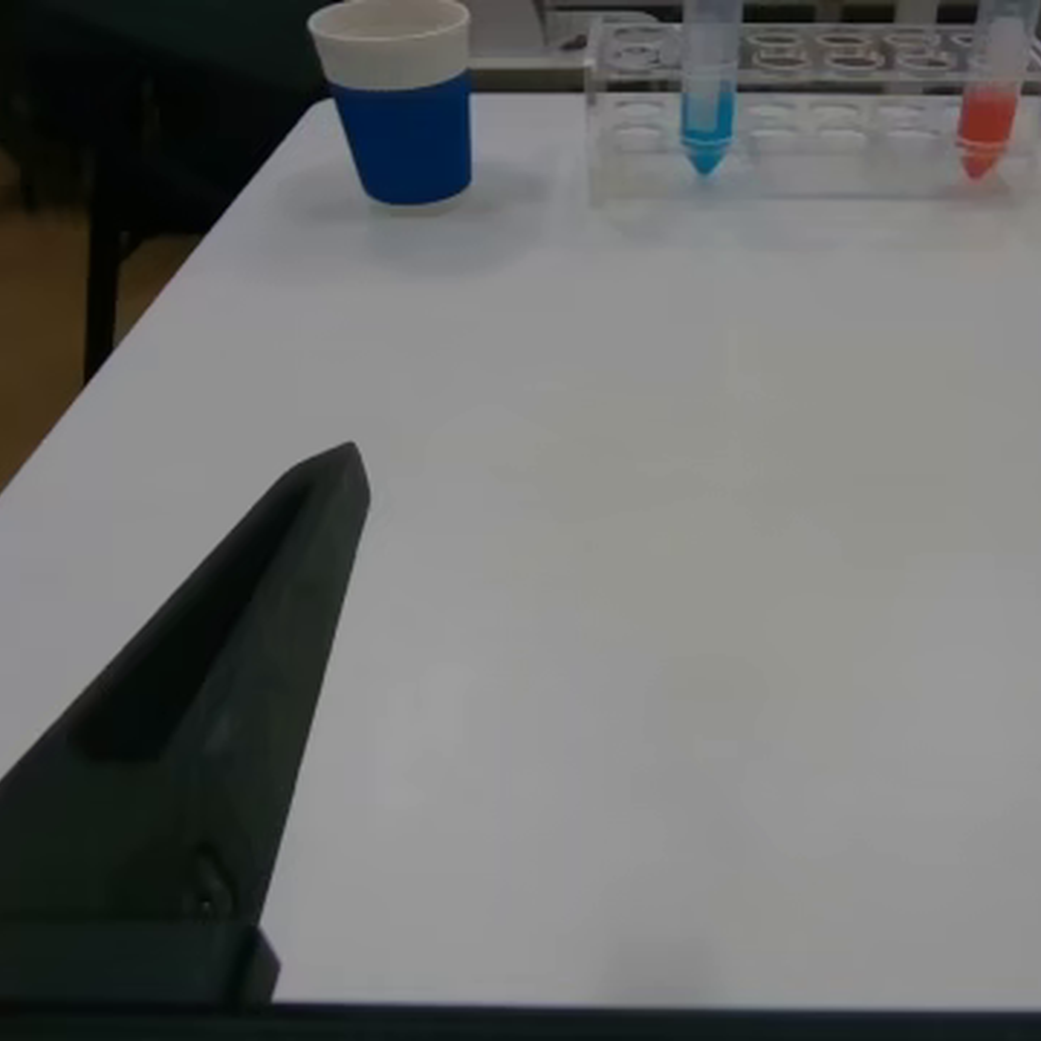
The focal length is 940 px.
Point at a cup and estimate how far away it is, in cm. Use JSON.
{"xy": [414, 140], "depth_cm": 46.6}
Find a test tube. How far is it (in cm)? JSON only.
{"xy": [704, 73], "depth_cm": 46.3}
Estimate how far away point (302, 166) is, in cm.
54.3
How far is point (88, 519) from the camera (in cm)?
32.7
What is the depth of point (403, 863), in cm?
23.5
